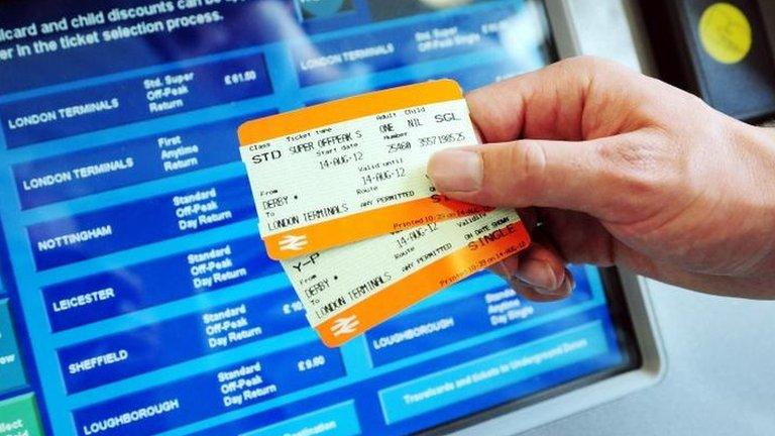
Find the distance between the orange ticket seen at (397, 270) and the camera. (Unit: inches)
I'd estimate 18.4 in.

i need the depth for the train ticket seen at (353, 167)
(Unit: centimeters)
Close to 46.9 cm.

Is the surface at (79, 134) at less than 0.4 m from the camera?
no

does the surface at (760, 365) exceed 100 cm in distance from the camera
no

